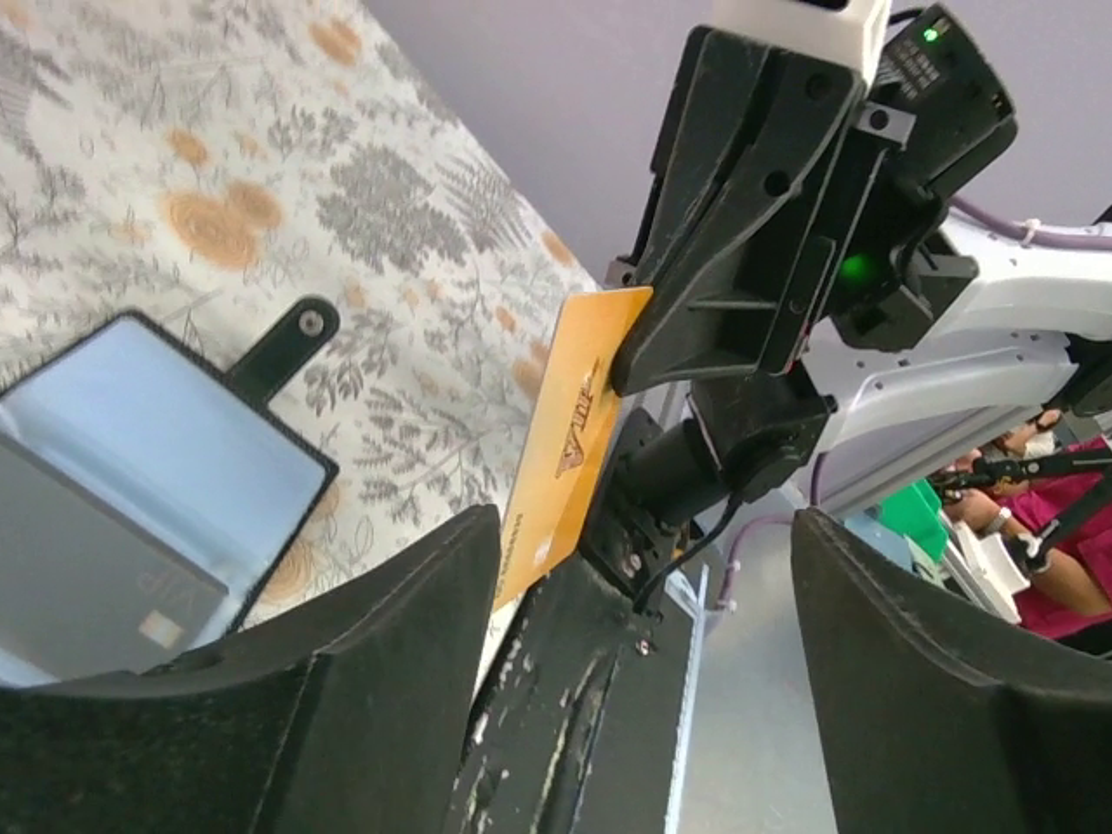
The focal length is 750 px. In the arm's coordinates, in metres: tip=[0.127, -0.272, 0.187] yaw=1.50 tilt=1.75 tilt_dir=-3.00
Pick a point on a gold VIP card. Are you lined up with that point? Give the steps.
Gold VIP card: at (574, 417)
Spot straight below the gripper: (186, 826)
Gap right in the picture ~ -0.007 m, ignoring height (the point only appears right of the landing spot because of the viewpoint)
Gap up in the picture ~ 0.046 m
Picture right, in the arm's axes = (cos(yaw), sin(yaw)) = (cos(1.50), sin(1.50)) = (0.071, 0.997)
Picture up, in the arm's axes = (-sin(yaw), cos(yaw)) = (-0.997, 0.071)
Move = gap right * picture right + gap up * picture up = -0.007 * (0.071, 0.997) + 0.046 * (-0.997, 0.071) = (-0.046, -0.004) m
Target = tip + move = (0.127, -0.272) + (-0.046, -0.004) = (0.081, -0.276) m
Distance to move = sqrt((-0.046)**2 + (-0.004)**2) = 0.046 m
Lined up (within 0.02 m)? 0.046 >= 0.02, so no
